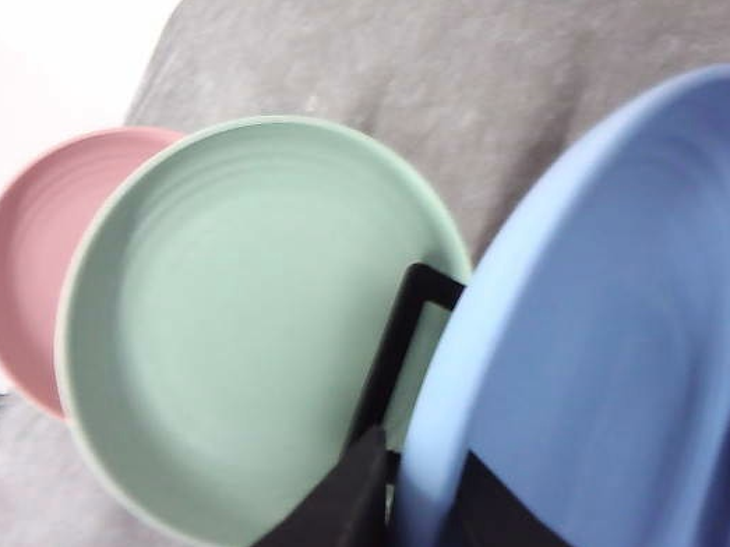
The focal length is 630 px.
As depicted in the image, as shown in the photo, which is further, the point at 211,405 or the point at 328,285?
the point at 328,285

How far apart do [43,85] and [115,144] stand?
1.173m

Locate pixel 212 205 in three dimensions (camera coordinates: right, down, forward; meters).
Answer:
(-0.068, -0.030, 0.288)

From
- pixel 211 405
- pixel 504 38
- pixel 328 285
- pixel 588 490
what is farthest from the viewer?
pixel 504 38

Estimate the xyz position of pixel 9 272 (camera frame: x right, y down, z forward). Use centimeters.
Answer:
(-21.6, 0.0, 40.1)

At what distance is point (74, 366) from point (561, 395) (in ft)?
0.608

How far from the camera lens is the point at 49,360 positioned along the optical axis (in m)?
0.412

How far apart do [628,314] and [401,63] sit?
0.365 metres

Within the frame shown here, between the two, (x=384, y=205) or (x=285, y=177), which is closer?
(x=285, y=177)

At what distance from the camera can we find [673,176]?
0.175 metres

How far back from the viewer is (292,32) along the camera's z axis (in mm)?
646

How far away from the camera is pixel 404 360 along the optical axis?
302mm

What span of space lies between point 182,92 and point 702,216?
2.340 ft

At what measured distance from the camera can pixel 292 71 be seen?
618 mm

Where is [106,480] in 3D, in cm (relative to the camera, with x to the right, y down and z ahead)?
(-10.3, 8.3, 25.9)

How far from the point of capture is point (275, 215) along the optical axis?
303mm

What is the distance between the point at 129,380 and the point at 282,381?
0.070 m

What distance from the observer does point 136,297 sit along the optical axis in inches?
10.82

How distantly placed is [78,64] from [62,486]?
100.8cm

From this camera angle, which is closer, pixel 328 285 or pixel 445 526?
pixel 445 526

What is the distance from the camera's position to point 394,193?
1.055 feet

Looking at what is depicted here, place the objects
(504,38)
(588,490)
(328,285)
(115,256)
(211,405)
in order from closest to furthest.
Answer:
(588,490)
(115,256)
(211,405)
(328,285)
(504,38)

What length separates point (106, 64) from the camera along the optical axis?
132.9cm
